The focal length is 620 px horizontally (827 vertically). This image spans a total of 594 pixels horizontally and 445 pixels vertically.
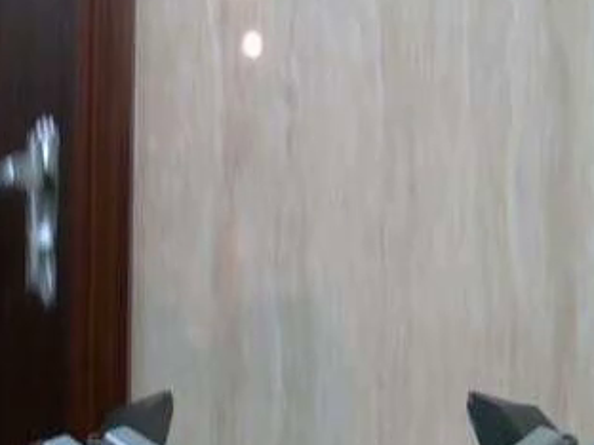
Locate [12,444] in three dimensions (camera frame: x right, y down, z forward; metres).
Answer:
(-0.297, 0.173, 0.640)

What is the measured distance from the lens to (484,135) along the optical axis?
58.6cm

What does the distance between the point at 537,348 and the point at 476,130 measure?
0.16 metres

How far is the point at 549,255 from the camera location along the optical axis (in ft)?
1.91

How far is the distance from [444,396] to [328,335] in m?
0.12

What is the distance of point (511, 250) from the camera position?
22.93 inches

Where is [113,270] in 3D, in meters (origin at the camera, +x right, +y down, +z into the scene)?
(-0.166, 0.032, 0.556)

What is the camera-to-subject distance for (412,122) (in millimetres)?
585

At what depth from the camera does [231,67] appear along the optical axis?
582 millimetres

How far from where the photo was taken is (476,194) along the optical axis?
0.58 meters

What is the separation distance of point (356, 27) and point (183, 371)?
0.29 metres

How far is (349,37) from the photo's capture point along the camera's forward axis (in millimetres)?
587

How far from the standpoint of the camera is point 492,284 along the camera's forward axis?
0.58 meters

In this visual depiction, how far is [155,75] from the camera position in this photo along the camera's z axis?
580 millimetres

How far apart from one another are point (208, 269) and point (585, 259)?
13.96 inches

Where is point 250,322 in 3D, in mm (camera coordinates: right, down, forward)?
(-43, 68, 574)

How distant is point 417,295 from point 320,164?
0.424 feet

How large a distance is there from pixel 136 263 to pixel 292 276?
146mm
